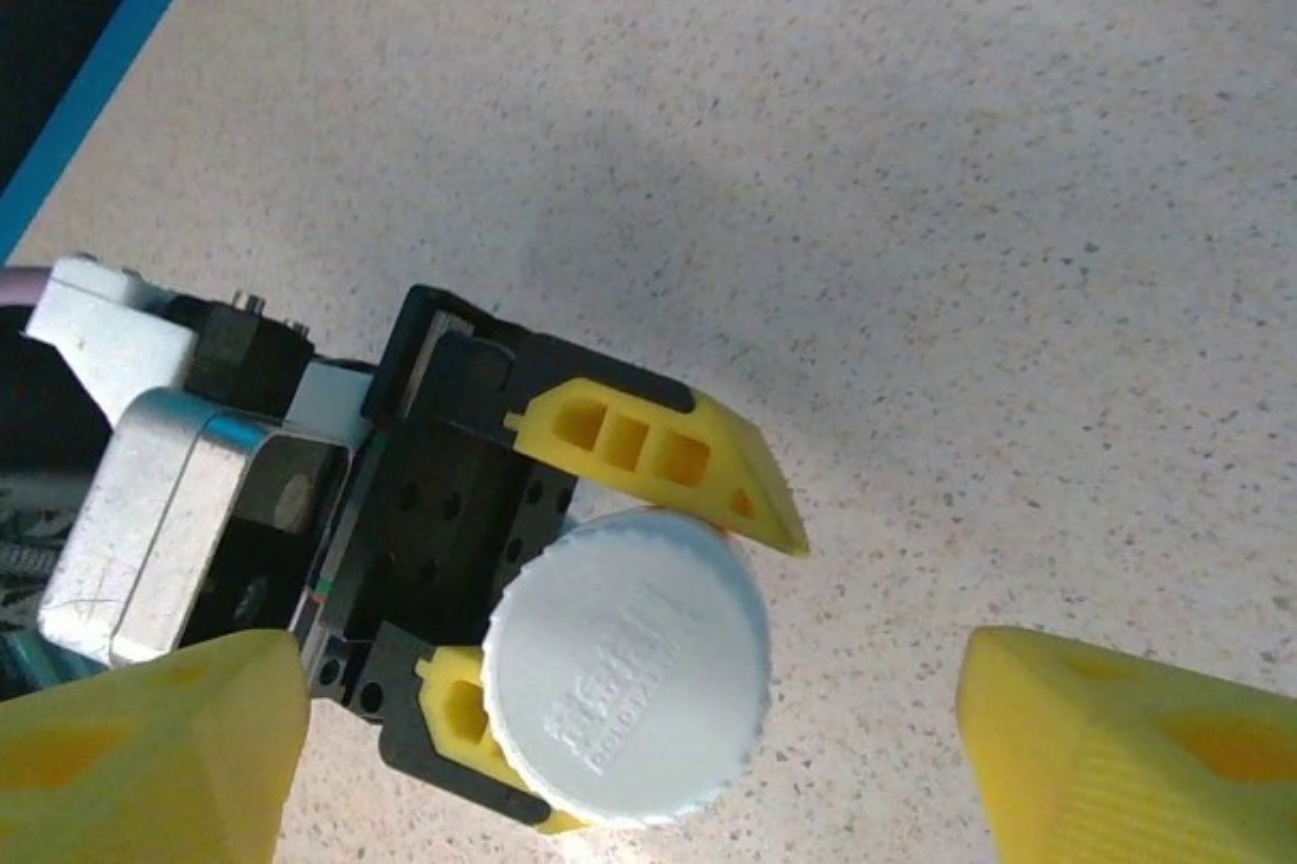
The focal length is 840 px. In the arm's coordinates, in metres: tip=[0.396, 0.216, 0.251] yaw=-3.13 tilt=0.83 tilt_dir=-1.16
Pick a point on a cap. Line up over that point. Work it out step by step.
Cap: pixel (626, 651)
Where the gripper would land: (701, 658)
Offset right in the image: about -0.010 m
Offset up in the image: about 0.001 m
Image right, in the arm's axes = (cos(yaw), sin(yaw)) = (cos(-3.13), sin(-3.13)) = (-1.000, -0.012)
Image up, in the arm's axes = (-sin(yaw), cos(yaw)) = (0.012, -1.000)
Move = offset right * image right + offset up * image up = -0.010 * (-1.000, -0.012) + 0.001 * (0.012, -1.000) = (0.010, -0.001) m
New position = tip + move = (0.396, 0.216) + (0.010, -0.001) = (0.406, 0.215) m
Distance to move = sqrt(0.010^2 + (-0.001)^2) = 0.010 m
Lined up before moving (within 0.02 m)? 0.010 < 0.02, so yes
